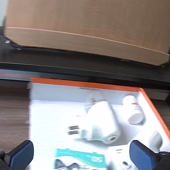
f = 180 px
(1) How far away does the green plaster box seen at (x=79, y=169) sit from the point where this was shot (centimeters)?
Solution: Close to 21.7 cm.
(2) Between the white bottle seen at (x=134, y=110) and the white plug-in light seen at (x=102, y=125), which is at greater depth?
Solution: I think the white bottle.
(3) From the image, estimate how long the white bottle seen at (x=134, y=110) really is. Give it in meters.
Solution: Somewhere around 0.064 m.
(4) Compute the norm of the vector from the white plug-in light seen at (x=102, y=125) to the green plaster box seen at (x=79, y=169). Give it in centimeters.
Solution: Somewhere around 8.0 cm.
